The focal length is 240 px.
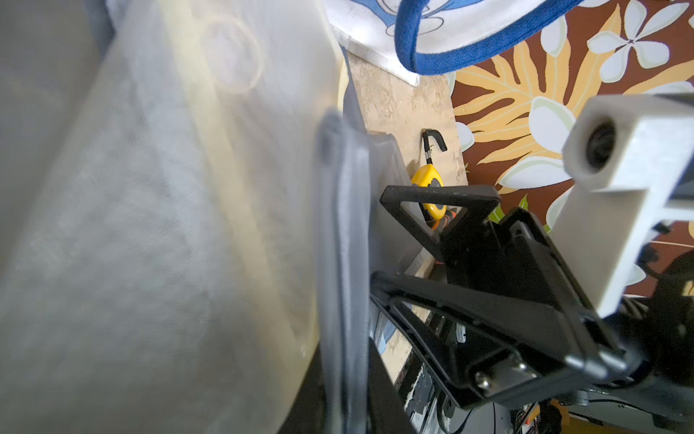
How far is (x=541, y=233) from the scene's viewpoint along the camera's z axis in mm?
148

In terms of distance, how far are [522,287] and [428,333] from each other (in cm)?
5.4

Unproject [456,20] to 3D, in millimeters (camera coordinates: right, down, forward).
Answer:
(96, -158, 211)

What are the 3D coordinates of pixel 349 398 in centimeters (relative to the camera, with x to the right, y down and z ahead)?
(0.1, 5.0, 7.1)

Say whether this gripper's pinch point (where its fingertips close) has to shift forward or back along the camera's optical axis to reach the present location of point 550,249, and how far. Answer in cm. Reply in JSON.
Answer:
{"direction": "forward", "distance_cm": 4.1}

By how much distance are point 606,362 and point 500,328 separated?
0.041 m

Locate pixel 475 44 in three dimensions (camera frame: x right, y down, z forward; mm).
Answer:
(109, -133, 203)

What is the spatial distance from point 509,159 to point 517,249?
0.454 metres

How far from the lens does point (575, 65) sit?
40.6 centimetres

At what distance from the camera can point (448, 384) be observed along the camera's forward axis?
0.405 ft

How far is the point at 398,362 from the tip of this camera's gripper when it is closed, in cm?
15.8

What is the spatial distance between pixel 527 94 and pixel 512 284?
0.475m

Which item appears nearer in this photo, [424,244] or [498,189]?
[424,244]

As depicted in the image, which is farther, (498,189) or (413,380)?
(498,189)

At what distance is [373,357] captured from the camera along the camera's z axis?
80mm

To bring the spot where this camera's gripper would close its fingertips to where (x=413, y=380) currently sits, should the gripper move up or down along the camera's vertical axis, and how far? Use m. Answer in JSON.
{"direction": "down", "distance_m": 0.104}

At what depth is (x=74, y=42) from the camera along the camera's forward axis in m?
0.070

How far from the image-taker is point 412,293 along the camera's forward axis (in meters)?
0.111

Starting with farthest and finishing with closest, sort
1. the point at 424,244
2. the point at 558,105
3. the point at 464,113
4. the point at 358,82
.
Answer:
1. the point at 464,113
2. the point at 558,105
3. the point at 358,82
4. the point at 424,244

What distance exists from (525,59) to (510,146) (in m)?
0.144

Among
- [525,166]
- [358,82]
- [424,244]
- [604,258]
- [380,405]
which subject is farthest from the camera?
[525,166]

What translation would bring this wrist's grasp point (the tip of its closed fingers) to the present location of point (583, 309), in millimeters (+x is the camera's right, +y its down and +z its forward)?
(105, -11, 12)

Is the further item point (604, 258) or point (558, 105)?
point (558, 105)

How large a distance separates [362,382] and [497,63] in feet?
1.918

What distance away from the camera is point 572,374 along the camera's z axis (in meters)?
0.088

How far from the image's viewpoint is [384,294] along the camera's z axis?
0.390 feet

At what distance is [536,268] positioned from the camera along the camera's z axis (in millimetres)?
121
